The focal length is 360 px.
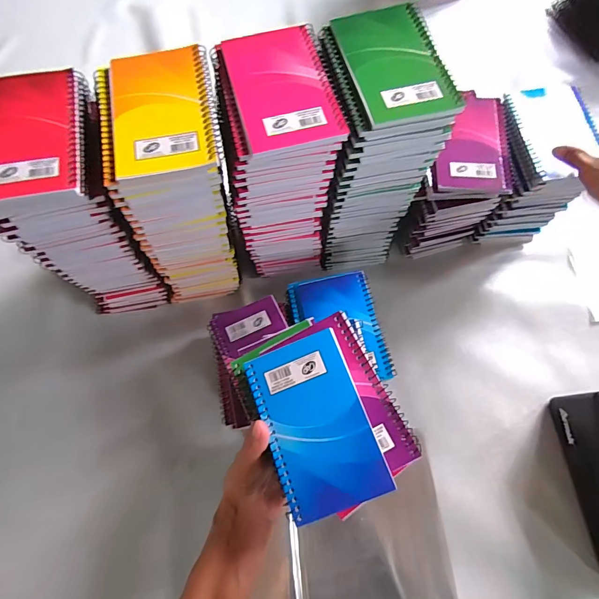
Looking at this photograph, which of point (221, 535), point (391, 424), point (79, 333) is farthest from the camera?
point (79, 333)

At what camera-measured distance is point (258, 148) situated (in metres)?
0.30

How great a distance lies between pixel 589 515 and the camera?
436 millimetres

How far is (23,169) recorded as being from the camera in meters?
0.29

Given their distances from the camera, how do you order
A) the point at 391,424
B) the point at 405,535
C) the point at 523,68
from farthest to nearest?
1. the point at 523,68
2. the point at 405,535
3. the point at 391,424

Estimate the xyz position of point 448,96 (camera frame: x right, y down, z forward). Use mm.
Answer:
(128, -173, 311)

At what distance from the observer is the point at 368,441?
0.925ft

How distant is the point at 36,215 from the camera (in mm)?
324

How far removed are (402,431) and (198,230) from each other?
0.28 metres

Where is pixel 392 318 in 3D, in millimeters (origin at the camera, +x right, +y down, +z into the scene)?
(137, 29, 535)

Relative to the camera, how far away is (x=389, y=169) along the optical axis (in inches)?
14.10

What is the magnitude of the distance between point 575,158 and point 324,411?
0.36 m

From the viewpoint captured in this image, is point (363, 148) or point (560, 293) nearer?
point (363, 148)

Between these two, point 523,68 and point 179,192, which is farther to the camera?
point 523,68

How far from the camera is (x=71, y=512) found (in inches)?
19.54

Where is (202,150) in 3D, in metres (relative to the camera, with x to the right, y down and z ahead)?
(-0.079, -0.122, 0.298)

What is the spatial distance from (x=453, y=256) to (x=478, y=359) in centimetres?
15.8

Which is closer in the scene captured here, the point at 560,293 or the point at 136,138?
the point at 136,138

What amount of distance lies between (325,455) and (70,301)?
0.47 m

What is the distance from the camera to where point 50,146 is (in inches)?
11.89

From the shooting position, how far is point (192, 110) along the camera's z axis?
12.29 inches

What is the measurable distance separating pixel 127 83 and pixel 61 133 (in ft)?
0.24

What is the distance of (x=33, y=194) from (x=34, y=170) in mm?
19
